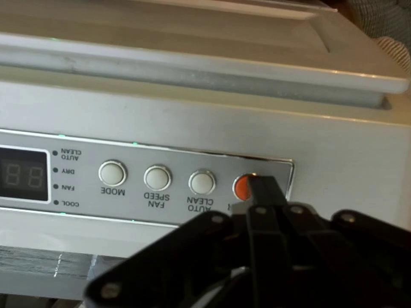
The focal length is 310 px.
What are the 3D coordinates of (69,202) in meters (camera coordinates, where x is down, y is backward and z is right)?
(0.028, -0.184, -0.080)

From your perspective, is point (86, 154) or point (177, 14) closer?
point (86, 154)

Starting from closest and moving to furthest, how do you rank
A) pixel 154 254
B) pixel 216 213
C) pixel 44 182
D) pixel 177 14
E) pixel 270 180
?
1. pixel 154 254
2. pixel 216 213
3. pixel 270 180
4. pixel 44 182
5. pixel 177 14

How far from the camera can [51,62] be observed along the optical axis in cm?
17.8

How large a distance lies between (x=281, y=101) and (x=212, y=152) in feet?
0.16

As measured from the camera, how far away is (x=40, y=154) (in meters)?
0.18

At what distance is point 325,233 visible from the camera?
104 millimetres

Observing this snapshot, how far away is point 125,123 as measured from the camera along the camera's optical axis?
172 mm

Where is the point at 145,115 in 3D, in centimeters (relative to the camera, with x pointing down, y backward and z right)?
(-2.1, -17.0, -3.3)

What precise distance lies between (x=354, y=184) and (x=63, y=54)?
18.0 centimetres

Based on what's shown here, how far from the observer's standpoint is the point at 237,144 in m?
0.17

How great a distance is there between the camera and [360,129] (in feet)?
0.57

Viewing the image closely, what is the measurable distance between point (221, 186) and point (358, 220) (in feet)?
0.27

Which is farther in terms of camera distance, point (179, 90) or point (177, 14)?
point (177, 14)

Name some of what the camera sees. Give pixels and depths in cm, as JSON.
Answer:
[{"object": "orange button", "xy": [241, 186], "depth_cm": 18.1}, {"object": "air conditioner", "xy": [170, 124], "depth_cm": 17.2}]

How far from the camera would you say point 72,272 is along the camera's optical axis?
25.1 cm

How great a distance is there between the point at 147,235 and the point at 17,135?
9.2 centimetres

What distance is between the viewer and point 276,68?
17.0 cm
